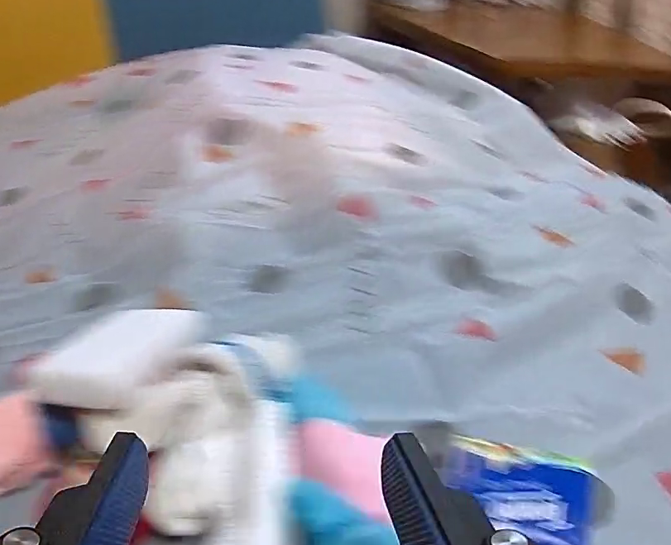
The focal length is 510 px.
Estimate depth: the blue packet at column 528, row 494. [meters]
0.202 meters
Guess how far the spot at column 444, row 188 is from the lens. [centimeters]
42.7 centimeters
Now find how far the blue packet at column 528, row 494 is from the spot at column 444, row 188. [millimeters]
281 millimeters
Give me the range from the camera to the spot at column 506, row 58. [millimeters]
701 millimeters
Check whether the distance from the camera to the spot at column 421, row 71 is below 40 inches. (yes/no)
yes
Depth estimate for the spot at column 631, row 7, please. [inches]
41.5 inches
